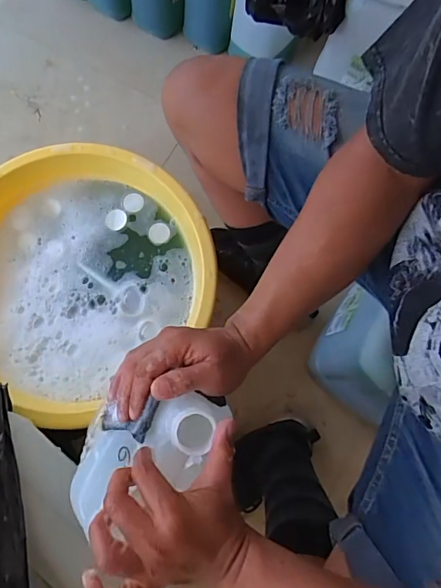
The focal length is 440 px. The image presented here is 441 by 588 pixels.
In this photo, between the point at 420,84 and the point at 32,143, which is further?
the point at 32,143

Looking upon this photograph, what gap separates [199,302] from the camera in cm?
74.1

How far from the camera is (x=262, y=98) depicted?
0.50 metres

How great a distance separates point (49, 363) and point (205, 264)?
324 millimetres

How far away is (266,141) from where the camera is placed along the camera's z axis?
1.666ft

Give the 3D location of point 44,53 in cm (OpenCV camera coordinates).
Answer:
(-43.9, -59.9, 100.3)

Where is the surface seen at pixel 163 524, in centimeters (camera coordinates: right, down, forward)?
(-4.7, 17.6, 35.0)

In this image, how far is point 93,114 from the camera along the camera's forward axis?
1.00m

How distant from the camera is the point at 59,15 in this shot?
40.59 inches

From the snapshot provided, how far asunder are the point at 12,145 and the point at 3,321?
0.46 m

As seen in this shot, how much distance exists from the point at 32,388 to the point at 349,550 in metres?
0.54

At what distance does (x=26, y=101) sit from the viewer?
0.98 metres

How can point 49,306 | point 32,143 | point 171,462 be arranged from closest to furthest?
1. point 171,462
2. point 49,306
3. point 32,143

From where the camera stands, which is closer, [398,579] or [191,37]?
[398,579]

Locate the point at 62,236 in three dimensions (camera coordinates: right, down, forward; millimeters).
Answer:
(-309, -113, 815)

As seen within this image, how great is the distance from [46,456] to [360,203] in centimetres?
51.2

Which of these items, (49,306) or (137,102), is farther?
(137,102)

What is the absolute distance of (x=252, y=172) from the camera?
1.764ft

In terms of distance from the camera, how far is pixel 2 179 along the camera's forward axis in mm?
750

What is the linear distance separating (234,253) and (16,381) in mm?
478

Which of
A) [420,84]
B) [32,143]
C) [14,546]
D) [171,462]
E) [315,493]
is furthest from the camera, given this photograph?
[32,143]

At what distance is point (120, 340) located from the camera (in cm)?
76.5

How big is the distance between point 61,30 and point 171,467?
1.09 m
